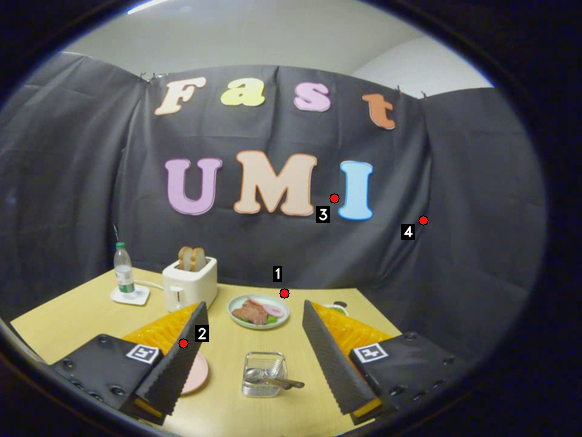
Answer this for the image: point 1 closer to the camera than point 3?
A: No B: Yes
B
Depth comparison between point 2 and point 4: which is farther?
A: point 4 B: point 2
A
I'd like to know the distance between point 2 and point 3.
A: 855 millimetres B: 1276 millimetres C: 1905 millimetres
A
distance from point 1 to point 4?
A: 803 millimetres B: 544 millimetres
A
